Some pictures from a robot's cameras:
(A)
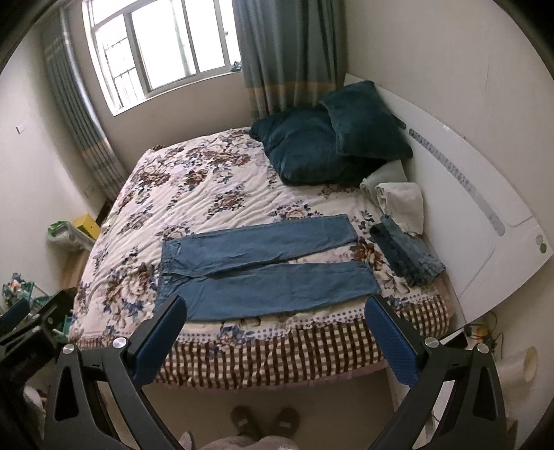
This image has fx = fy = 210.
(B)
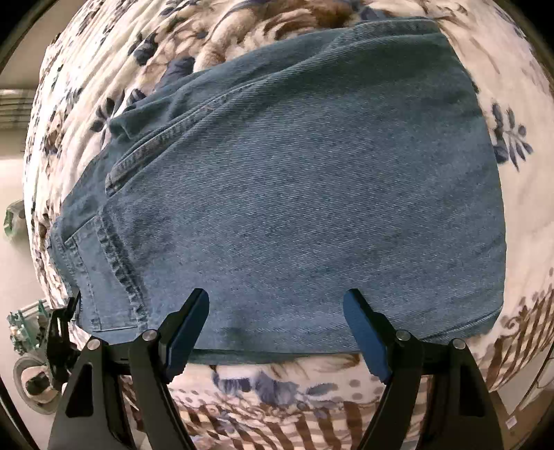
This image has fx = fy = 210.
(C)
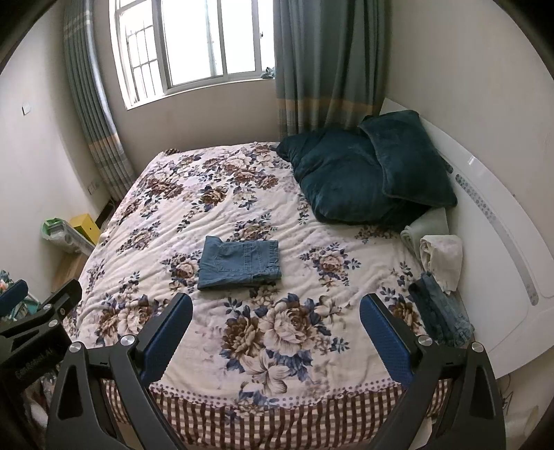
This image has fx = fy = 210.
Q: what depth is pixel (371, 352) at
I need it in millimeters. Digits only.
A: 608
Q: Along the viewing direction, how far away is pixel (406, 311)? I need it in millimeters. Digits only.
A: 696
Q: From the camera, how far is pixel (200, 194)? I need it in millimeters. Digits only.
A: 1224
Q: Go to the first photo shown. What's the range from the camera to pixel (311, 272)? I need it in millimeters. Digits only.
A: 832
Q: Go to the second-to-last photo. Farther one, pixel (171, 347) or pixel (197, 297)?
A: pixel (197, 297)
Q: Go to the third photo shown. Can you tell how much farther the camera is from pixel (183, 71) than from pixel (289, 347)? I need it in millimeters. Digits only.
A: 769
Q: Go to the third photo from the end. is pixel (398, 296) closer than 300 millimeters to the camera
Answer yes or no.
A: No.
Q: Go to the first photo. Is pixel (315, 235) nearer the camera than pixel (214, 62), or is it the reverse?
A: pixel (315, 235)
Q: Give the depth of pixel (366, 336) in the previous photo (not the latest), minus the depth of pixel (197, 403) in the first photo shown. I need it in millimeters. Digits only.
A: -805
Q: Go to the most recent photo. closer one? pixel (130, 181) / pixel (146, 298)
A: pixel (146, 298)
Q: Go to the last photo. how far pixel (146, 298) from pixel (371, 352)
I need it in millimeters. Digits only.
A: 909
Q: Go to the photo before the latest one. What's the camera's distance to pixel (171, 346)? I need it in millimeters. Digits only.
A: 67
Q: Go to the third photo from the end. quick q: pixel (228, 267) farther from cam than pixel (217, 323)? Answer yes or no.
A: Yes.
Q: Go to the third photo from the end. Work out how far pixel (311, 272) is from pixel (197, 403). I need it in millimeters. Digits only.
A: 1029
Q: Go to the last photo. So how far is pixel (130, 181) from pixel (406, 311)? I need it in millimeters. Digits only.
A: 2677
